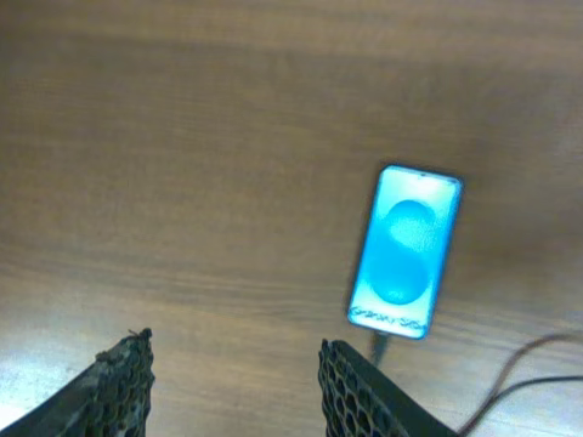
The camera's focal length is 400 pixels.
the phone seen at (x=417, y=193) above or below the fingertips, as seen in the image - above
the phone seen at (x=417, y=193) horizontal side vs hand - right
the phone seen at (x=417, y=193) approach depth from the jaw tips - 279 mm
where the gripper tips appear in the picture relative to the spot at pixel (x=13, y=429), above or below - above
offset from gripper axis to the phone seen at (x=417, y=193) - 166 mm right / 72 mm down
